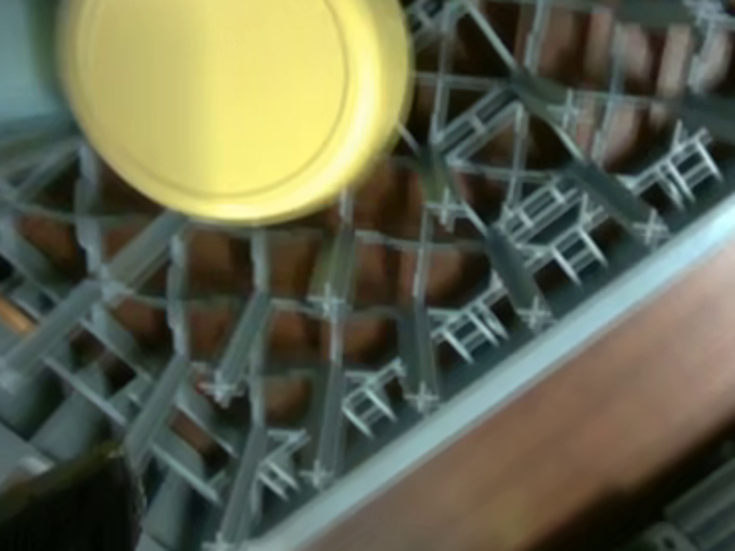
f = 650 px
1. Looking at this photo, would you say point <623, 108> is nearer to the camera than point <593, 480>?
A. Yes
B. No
A
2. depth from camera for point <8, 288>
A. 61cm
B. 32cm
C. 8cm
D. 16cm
B
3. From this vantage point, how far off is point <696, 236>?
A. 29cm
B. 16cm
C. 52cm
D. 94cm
A
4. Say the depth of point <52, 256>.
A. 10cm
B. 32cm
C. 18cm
B
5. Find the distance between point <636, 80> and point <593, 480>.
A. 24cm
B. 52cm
A
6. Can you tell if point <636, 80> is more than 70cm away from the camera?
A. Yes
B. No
B
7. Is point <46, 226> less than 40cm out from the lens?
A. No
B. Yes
B
